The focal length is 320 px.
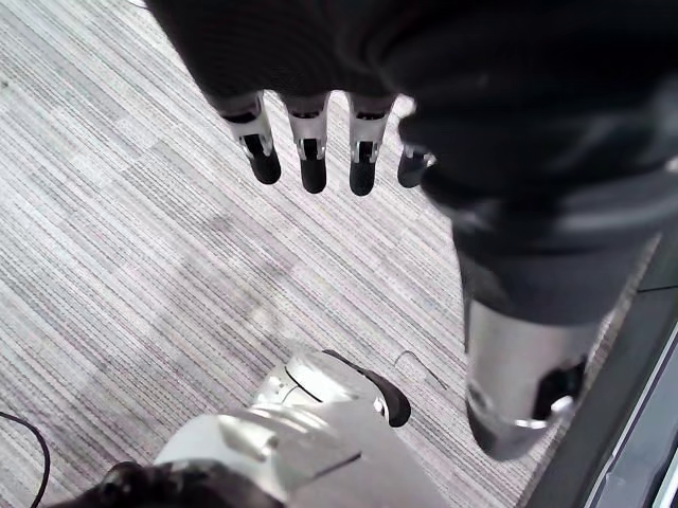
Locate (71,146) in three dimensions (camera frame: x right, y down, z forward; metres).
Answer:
(-0.497, -0.209, 0.575)

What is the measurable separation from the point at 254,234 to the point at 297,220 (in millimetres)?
83

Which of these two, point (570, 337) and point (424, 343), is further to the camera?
point (424, 343)

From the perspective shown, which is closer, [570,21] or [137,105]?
[570,21]

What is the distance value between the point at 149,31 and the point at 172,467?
82.8 cm

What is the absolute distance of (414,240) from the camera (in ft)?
2.13

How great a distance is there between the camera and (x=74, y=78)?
1.966 ft

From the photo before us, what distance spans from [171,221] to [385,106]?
55.8 cm

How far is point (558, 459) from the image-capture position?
0.59 metres

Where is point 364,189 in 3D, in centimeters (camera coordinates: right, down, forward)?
(1.0, -4.6, 20.0)

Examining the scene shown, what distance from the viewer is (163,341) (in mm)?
531

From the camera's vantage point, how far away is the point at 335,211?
2.081ft

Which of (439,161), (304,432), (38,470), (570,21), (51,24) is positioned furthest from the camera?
(51,24)

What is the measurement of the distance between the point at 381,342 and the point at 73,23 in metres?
0.86

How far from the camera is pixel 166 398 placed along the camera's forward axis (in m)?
0.51

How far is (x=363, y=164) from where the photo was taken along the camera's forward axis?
0.18 meters

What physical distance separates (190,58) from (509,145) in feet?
0.26

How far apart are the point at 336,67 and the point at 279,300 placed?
529 millimetres

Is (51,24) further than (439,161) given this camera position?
Yes

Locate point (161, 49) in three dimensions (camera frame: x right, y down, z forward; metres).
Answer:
(-0.373, -0.427, 0.641)

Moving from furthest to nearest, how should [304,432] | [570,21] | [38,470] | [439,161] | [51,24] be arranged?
[51,24] > [38,470] > [304,432] > [439,161] > [570,21]

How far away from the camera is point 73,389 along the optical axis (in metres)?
0.49

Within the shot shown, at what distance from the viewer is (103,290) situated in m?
0.53
